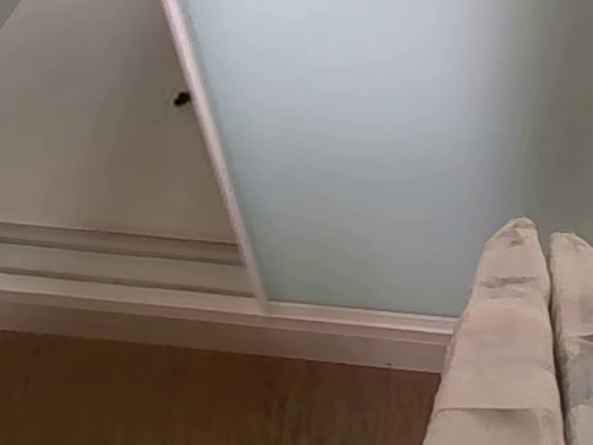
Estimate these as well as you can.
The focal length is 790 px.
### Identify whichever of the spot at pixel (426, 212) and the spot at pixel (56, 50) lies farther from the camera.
the spot at pixel (56, 50)

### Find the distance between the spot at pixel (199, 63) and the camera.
24.3 in

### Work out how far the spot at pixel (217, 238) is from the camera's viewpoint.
35.5 in

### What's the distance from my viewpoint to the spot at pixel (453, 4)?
20.7 in

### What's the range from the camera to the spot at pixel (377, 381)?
33.0 in

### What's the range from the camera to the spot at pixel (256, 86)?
24.5 in

